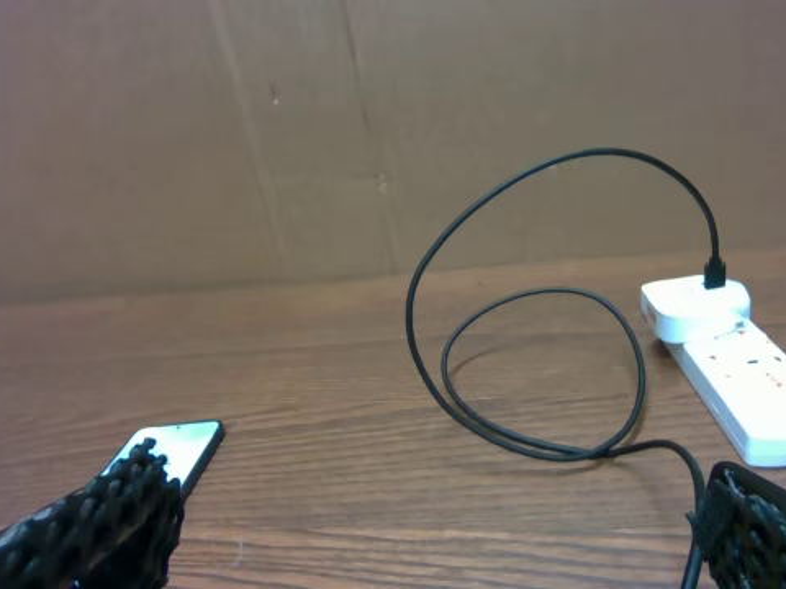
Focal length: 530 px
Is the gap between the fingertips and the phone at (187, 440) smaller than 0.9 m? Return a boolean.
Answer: true
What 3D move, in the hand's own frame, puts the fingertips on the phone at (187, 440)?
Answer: left 0.198 m; down 0.198 m; forward 0.244 m
